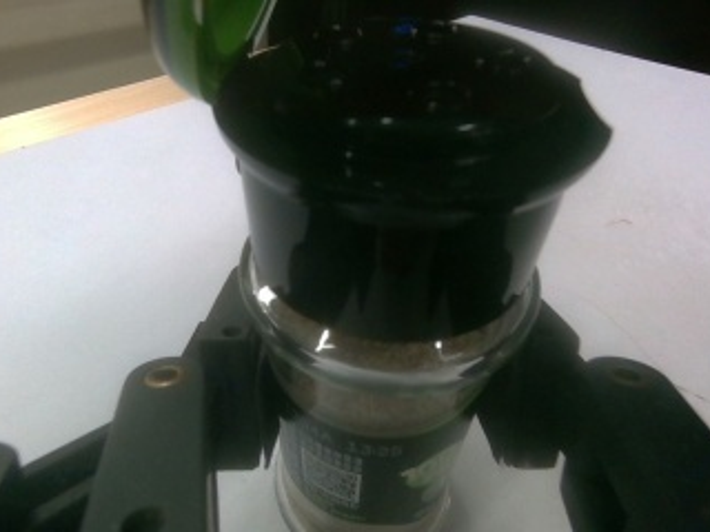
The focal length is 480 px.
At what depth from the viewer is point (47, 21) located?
3.694 ft

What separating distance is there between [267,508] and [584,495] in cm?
8.0

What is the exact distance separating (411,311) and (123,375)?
12.2 centimetres

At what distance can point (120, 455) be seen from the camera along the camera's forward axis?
51mm

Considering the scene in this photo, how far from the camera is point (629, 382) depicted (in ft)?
0.22

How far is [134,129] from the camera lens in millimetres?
265

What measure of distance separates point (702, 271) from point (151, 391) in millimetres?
209

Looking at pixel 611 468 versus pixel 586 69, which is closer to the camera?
pixel 611 468

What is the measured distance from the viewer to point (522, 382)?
0.07m

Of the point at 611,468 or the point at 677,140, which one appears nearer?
the point at 611,468

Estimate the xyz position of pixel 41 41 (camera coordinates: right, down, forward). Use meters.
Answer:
(-0.780, -0.560, 1.136)

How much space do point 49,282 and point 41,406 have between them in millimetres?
56

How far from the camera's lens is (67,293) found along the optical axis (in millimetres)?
167

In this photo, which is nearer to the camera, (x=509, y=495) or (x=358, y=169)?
(x=358, y=169)

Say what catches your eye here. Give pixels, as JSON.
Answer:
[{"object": "glass spice jar", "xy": [373, 442]}]

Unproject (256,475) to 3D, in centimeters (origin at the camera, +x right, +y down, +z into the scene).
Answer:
(-2.5, 5.4, 12.1)

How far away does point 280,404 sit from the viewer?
7.5cm

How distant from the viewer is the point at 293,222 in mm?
49
